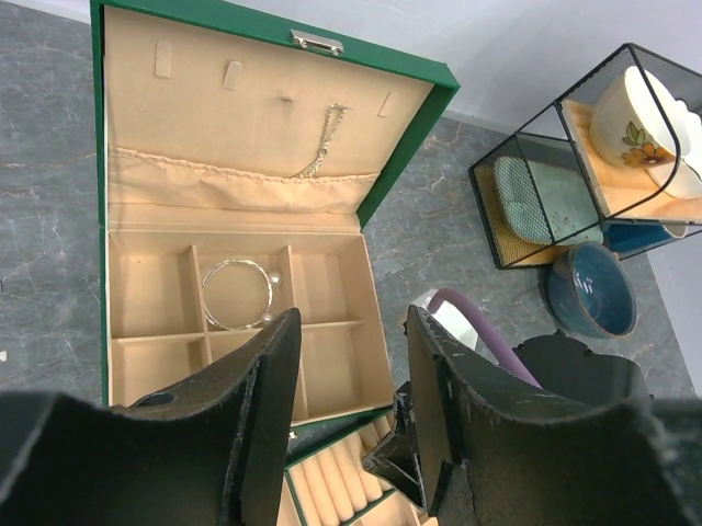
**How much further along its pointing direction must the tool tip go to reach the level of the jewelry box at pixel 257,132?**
0.193 m

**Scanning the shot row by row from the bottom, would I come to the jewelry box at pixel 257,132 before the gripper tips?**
no

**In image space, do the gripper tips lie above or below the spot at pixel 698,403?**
above

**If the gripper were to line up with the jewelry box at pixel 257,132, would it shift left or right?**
left

